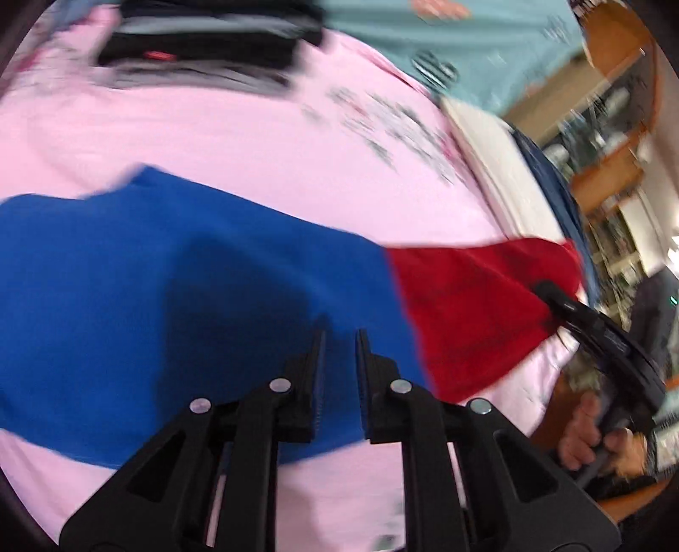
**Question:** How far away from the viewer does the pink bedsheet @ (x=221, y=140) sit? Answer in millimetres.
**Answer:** 211 millimetres

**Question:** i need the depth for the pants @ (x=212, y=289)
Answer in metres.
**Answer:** 0.144 metres

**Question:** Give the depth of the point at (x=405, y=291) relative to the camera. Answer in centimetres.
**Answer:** 21.3 centimetres

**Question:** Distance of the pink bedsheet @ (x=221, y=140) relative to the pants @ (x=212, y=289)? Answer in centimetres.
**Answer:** 15.6 centimetres

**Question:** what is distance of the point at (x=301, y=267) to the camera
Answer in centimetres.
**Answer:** 17.8 centimetres

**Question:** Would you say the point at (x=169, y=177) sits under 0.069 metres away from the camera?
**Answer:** no

